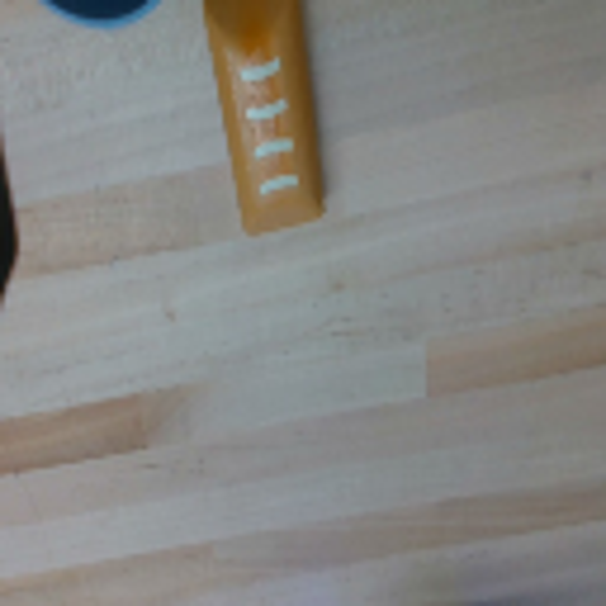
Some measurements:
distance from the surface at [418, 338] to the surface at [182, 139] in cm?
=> 16.0 centimetres
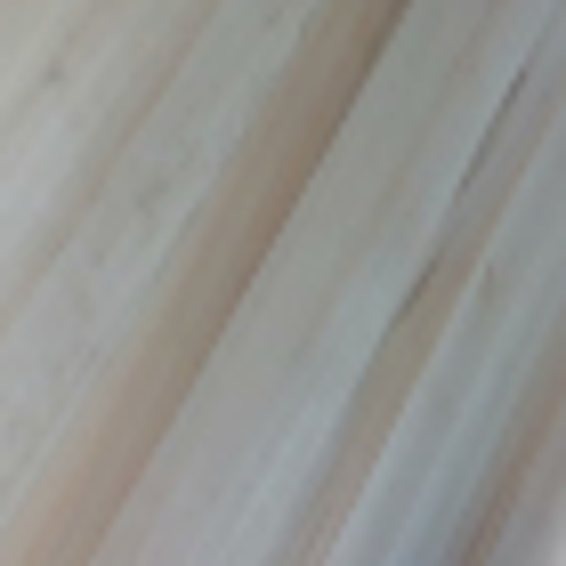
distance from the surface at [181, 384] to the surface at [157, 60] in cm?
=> 8.7 centimetres
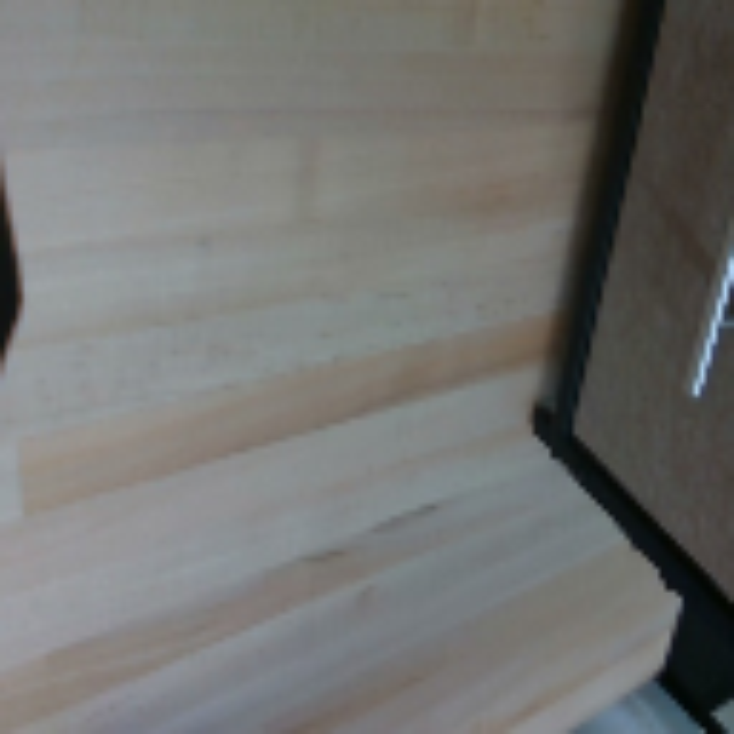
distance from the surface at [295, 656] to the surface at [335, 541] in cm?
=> 7.4 centimetres
